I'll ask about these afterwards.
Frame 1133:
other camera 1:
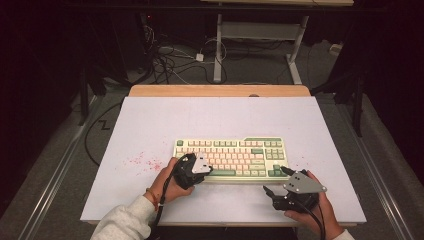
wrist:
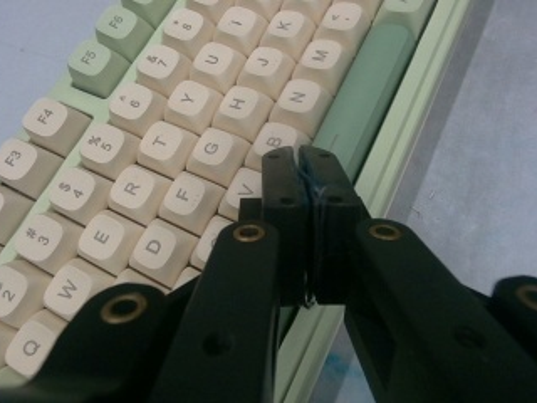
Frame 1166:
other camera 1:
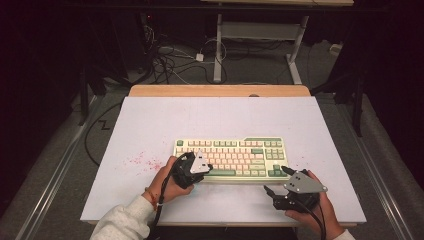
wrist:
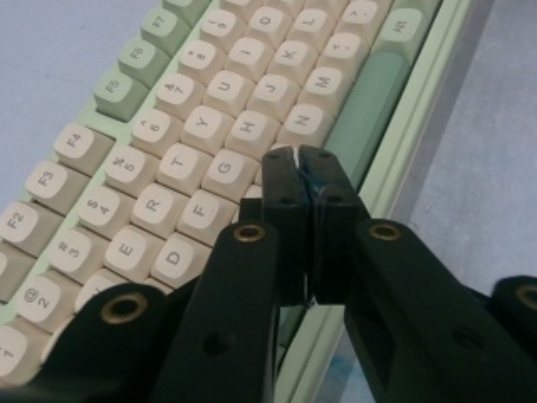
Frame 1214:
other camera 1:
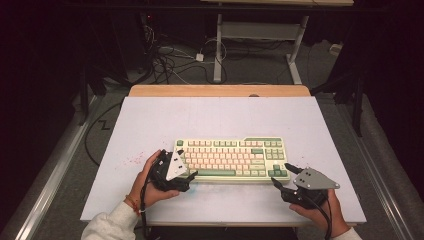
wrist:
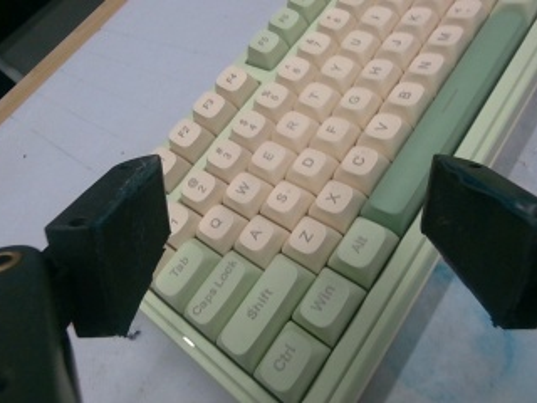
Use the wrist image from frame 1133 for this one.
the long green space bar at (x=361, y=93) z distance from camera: 4.8 in
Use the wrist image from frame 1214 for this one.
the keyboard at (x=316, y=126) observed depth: 6.6 in
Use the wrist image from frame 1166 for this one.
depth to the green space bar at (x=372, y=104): 5.3 in
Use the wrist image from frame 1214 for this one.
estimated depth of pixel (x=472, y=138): 5.6 in
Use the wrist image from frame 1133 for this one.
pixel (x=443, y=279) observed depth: 2.5 in
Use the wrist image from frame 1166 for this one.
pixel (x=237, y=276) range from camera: 2.6 in
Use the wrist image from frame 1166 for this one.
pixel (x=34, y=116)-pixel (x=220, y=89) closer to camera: Pixel (x=220, y=89)
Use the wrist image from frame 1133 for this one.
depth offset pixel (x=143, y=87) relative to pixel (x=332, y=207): 2.1 in
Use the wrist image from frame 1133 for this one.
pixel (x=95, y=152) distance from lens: 5.1 in
